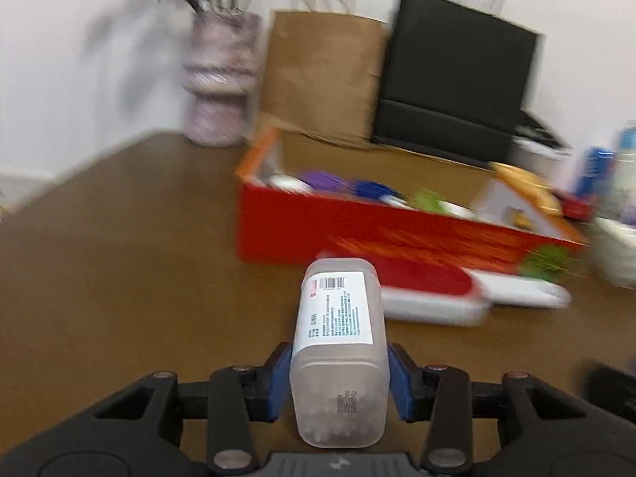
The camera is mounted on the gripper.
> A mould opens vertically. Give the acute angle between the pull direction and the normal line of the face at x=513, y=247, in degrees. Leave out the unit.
89
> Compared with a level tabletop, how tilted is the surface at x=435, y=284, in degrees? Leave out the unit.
4
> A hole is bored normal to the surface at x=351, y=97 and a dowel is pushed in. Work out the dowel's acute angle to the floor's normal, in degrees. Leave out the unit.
79
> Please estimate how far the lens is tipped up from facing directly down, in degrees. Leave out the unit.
62
